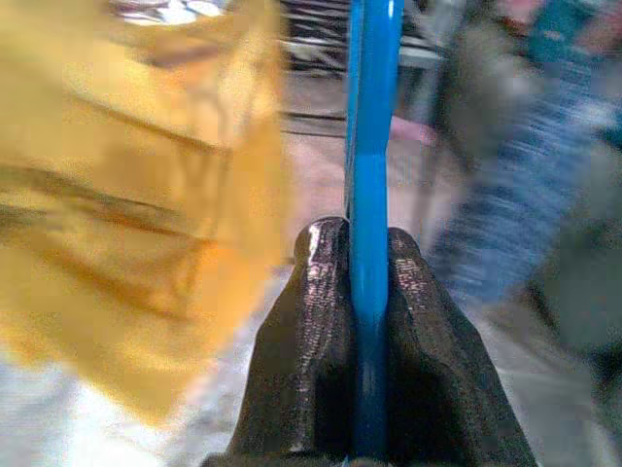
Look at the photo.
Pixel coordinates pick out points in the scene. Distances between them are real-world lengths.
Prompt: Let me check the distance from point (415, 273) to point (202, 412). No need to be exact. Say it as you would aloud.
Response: eight hundred forty-two millimetres

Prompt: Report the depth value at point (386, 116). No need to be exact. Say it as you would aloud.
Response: seventy-four millimetres

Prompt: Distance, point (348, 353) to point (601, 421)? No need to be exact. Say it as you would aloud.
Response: one thousand sixteen millimetres

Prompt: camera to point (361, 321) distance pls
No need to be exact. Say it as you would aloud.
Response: sixty-eight millimetres

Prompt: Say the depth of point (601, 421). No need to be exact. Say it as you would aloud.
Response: eight hundred three millimetres

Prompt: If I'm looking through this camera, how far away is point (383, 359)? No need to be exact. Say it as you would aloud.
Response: sixty-seven millimetres

